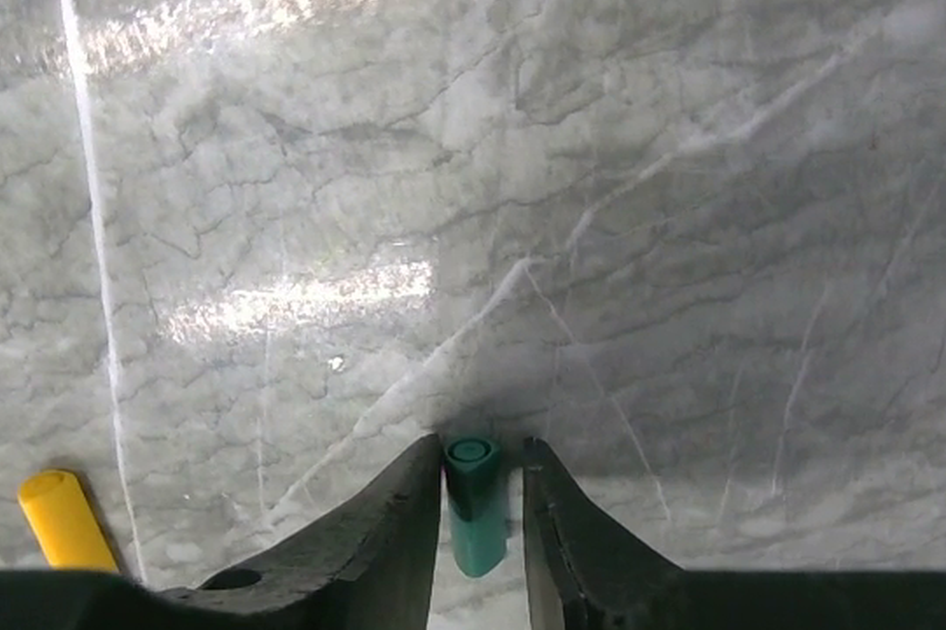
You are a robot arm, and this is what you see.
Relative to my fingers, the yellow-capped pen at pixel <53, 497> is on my left.
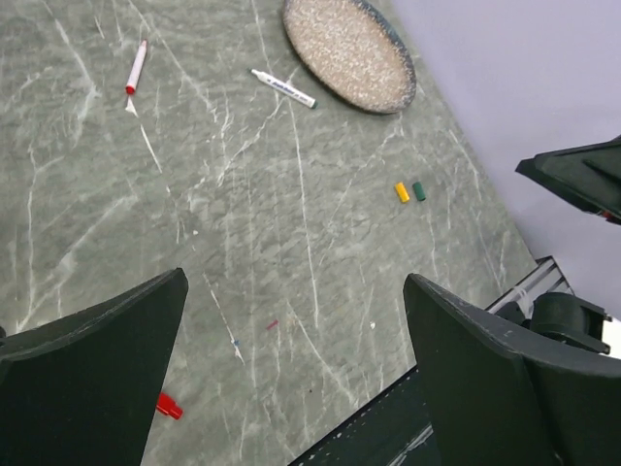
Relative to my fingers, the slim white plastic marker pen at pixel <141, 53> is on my left.
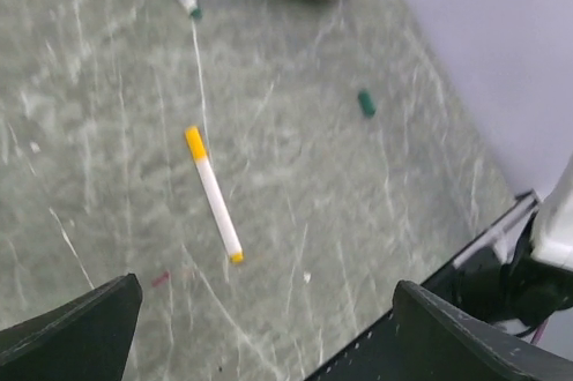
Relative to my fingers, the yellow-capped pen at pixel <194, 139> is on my left.
